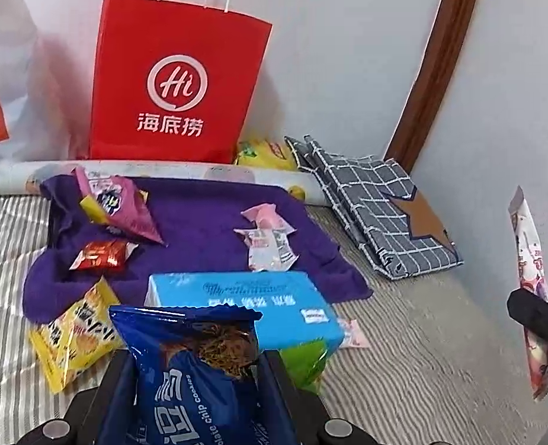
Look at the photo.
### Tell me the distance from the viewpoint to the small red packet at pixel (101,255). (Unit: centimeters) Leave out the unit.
31.5

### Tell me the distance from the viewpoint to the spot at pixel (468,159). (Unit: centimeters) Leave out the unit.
71.6

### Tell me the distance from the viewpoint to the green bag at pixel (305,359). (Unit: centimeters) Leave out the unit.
24.5

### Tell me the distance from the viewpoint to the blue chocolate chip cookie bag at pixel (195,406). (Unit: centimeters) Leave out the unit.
9.5

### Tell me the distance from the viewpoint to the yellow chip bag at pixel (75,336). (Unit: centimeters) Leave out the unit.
22.6

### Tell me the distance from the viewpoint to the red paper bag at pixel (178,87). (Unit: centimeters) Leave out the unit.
47.9

